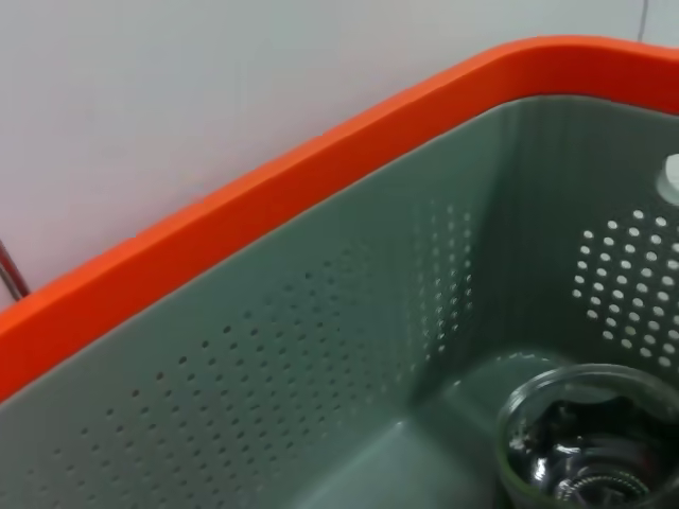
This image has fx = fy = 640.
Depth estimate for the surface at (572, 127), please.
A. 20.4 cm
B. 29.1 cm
B. 29.1 cm
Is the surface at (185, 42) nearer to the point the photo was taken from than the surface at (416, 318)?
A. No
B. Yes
B. Yes
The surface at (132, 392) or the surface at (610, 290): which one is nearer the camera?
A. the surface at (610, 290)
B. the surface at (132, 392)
B. the surface at (132, 392)
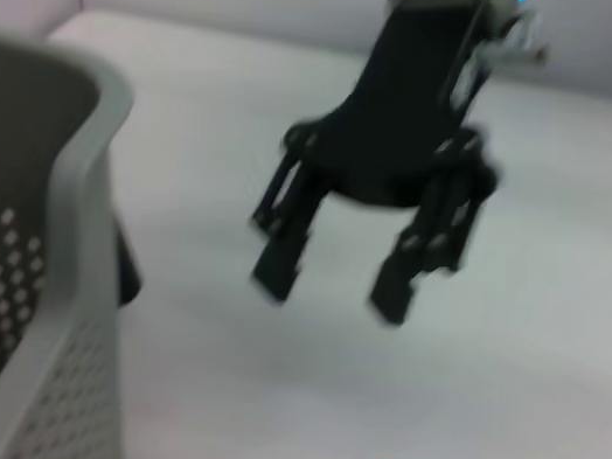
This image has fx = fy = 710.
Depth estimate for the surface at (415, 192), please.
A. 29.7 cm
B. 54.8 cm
A. 29.7 cm
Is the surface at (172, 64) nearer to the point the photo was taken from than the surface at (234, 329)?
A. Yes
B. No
B. No
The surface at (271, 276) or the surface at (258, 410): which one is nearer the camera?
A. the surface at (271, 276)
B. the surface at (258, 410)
A. the surface at (271, 276)
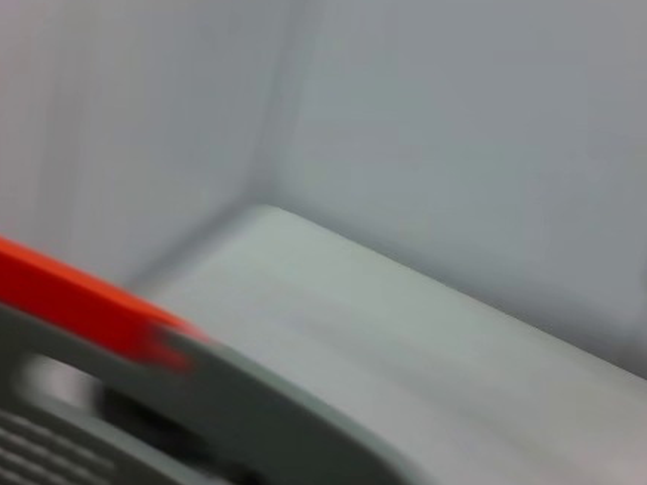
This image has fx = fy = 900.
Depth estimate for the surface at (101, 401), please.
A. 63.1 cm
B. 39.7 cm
B. 39.7 cm
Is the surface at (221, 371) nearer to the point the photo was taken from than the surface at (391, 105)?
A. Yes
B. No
A. Yes
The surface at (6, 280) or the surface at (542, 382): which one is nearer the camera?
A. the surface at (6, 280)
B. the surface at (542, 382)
A. the surface at (6, 280)
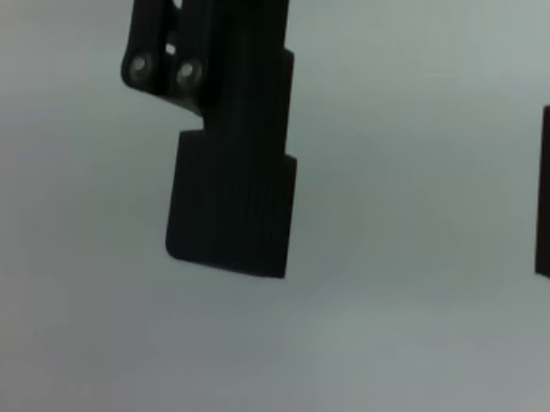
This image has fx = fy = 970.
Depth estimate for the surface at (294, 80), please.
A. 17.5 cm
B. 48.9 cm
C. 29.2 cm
C. 29.2 cm
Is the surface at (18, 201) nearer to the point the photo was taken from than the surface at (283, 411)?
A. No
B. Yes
A. No
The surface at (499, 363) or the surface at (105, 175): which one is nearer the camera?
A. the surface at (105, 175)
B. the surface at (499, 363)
B. the surface at (499, 363)
